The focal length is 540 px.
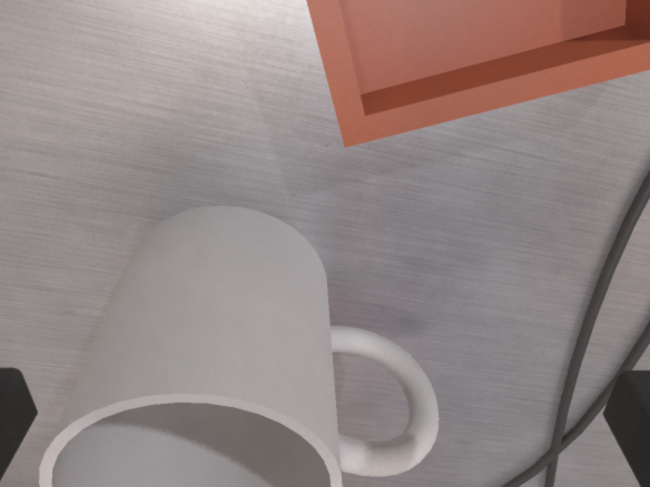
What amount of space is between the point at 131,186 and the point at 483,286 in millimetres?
140

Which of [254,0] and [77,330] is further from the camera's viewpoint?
[77,330]

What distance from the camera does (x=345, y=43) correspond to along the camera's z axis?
0.144 m

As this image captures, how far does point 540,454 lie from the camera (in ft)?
0.937

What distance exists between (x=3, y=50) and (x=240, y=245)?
90mm

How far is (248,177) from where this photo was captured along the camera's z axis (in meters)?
0.189

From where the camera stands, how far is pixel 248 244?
17.8 cm

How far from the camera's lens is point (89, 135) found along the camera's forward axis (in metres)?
0.178

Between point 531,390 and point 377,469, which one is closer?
point 377,469

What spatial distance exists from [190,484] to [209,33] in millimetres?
146

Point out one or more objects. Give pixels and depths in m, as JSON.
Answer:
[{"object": "mug", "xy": [229, 345], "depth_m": 0.139}, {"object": "tray", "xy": [484, 37], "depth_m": 0.162}]

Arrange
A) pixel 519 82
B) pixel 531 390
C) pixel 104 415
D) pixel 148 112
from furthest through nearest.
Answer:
pixel 531 390 > pixel 148 112 > pixel 519 82 > pixel 104 415

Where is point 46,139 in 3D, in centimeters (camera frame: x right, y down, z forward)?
(-9.0, -3.4, 17.8)

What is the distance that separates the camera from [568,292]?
0.224 m

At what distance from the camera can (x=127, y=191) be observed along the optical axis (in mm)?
190

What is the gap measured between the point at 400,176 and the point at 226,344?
0.289 ft

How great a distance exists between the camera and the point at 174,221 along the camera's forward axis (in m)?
0.191

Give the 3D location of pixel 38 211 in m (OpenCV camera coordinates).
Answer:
(-0.100, -0.011, 0.193)
